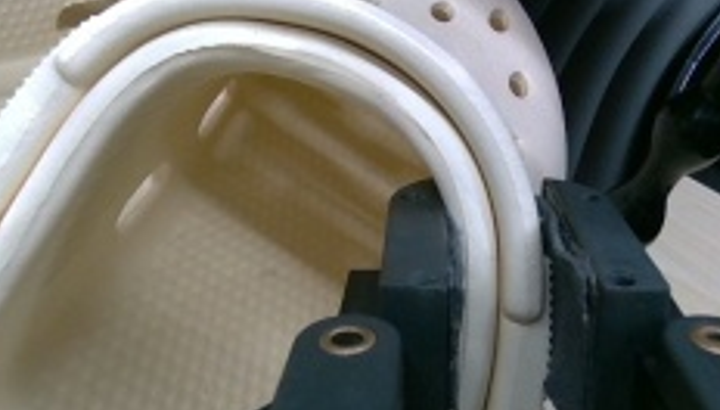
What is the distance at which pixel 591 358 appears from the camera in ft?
0.247

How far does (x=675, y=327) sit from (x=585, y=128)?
0.679 ft

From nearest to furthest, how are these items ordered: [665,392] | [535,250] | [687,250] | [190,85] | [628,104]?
[665,392]
[535,250]
[190,85]
[628,104]
[687,250]

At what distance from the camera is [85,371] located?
0.487 feet

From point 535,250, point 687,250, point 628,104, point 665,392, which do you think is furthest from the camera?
point 687,250

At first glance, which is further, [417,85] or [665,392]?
[417,85]

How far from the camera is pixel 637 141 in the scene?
0.253 metres

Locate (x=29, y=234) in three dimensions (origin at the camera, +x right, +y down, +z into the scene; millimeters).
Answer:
(-47, 4, 103)

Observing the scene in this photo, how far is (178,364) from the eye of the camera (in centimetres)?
16.7

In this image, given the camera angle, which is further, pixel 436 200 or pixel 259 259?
pixel 259 259

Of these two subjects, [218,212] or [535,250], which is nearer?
[535,250]

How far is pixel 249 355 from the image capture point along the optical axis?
17.3 centimetres

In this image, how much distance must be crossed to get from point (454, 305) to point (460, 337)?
12mm

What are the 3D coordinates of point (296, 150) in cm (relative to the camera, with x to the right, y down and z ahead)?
(-1.7, -1.5, 18.5)

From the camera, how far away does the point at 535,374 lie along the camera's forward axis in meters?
0.092

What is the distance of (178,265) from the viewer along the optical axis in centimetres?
17.5

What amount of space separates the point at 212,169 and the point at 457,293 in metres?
0.108

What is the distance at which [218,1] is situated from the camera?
103 mm

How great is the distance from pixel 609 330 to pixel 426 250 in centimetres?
2.4

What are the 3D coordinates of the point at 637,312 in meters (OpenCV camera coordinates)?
(0.031, 0.012, 0.073)

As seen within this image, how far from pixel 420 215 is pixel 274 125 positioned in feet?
0.314

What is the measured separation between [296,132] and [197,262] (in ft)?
0.139

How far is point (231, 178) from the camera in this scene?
0.182 m
